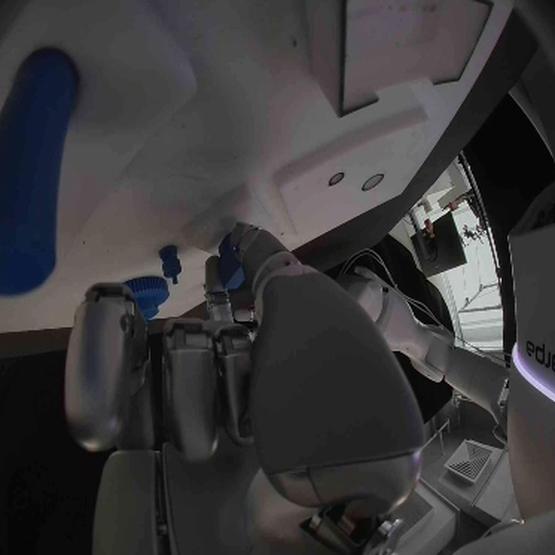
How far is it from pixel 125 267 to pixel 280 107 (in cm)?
13.0

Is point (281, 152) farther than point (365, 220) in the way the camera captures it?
No

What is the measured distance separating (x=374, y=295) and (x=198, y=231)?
35.3cm

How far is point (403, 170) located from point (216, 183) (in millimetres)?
179

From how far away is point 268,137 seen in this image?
90mm

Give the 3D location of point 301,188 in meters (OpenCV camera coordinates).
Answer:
(0.016, -0.049, 0.132)

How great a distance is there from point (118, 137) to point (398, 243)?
5.383 feet

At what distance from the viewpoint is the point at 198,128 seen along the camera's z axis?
68mm

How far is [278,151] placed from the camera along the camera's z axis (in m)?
0.10

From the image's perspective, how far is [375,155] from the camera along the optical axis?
12.6cm

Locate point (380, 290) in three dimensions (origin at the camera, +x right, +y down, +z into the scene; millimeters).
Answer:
(213, 19, 384)

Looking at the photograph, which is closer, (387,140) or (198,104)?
(198,104)

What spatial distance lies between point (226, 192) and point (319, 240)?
0.687 feet

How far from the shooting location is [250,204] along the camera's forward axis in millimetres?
130

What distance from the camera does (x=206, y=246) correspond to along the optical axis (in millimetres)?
140

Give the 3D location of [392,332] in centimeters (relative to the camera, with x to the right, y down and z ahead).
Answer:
(26.0, 9.5, 40.3)

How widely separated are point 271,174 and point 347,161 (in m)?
0.05

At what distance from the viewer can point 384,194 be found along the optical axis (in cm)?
21.3

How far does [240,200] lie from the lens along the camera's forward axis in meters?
0.12

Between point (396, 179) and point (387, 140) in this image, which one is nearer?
point (387, 140)

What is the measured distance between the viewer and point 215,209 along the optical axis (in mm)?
117

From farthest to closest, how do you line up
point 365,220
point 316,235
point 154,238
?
point 365,220 → point 316,235 → point 154,238

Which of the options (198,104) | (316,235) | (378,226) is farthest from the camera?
(378,226)
